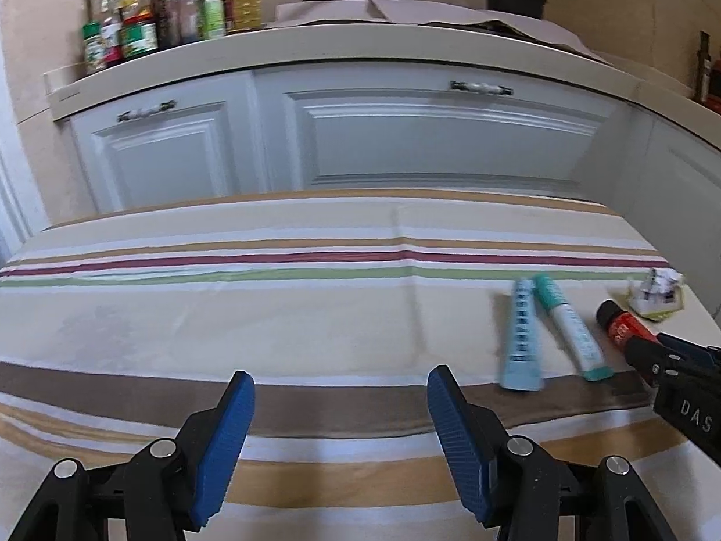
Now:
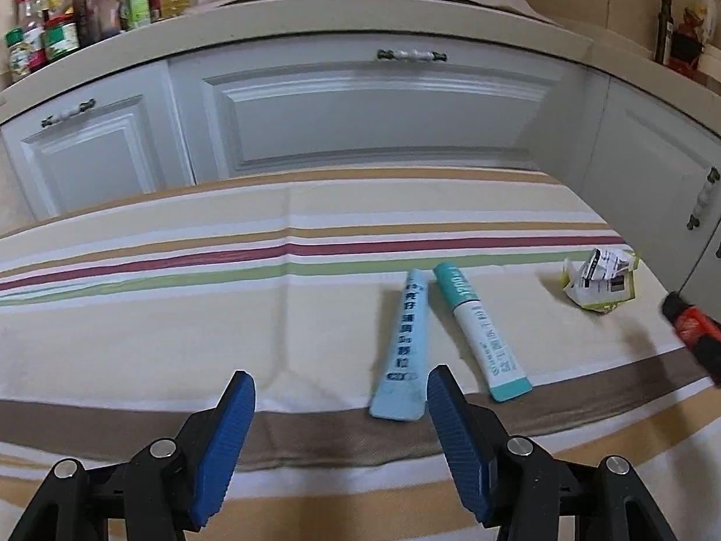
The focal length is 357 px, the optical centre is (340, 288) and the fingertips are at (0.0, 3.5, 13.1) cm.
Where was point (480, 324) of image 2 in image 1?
[573, 322]
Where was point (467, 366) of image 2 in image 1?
[564, 354]
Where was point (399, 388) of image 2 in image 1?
[521, 367]
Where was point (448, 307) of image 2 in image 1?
[544, 308]
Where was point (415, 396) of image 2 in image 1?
[534, 373]
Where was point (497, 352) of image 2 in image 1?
[588, 344]
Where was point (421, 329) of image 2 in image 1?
[534, 323]
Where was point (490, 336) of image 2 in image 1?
[580, 332]
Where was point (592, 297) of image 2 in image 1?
[650, 307]
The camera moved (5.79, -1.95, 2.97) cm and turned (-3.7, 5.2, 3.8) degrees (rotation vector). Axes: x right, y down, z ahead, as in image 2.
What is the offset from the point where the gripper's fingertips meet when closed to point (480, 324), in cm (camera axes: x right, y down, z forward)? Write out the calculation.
Same point in image 1: (573, 322)
Lens distortion: too large to triangulate
Depth by eye ≈ 17.6 cm
Right of the camera ≈ 7.3 cm
Down from the camera ≈ 1.9 cm
Offset = (right, down, depth) - fingertips = (7.3, 1.9, 17.6) - (0.0, 3.5, 13.1) = (7.3, -1.6, 4.5) cm
If I closed now, would that point be between the fingertips? no
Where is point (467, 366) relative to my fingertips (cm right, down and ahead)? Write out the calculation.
Same point in image 1: (564, 354)
Lens distortion: too large to triangulate
Depth by eye ≈ 16.9 cm
Right of the camera ≈ 6.4 cm
Down from the camera ≈ 3.9 cm
Offset = (right, down, depth) - fingertips = (6.4, 3.9, 16.9) - (0.0, 3.5, 13.1) = (6.4, 0.4, 3.8) cm
If I closed now, would that point be between the fingertips? no
